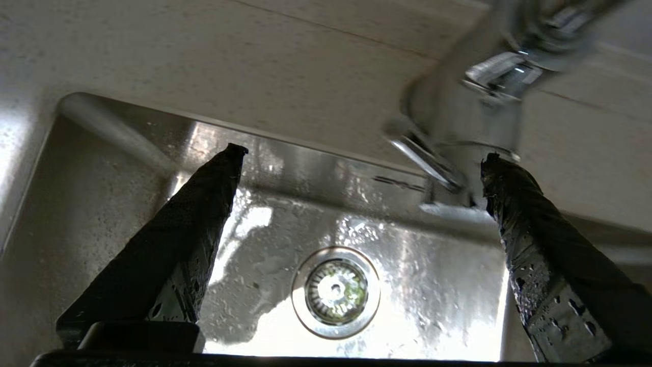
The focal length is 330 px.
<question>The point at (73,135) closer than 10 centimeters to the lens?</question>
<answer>No.</answer>
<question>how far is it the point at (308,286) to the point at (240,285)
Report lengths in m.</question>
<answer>0.089</answer>
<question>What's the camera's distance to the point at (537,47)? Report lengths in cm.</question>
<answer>14.3</answer>
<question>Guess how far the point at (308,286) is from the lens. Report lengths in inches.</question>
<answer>17.5</answer>
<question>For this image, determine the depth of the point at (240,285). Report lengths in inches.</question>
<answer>17.1</answer>
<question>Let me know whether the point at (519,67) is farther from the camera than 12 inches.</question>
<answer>No.</answer>
